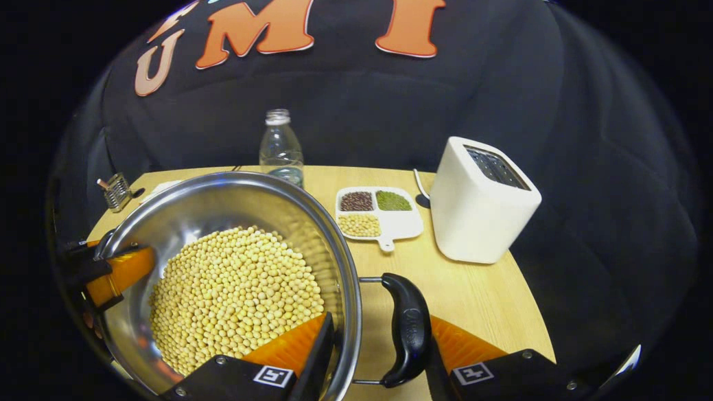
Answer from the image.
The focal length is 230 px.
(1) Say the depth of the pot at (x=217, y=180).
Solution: 0.182 m
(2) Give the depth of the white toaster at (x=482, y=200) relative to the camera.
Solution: 0.245 m
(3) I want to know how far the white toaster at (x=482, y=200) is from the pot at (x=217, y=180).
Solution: 0.299 m
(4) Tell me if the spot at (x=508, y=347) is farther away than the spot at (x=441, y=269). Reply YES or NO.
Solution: NO
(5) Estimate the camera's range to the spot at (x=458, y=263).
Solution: 0.310 m
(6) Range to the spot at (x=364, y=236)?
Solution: 0.336 m
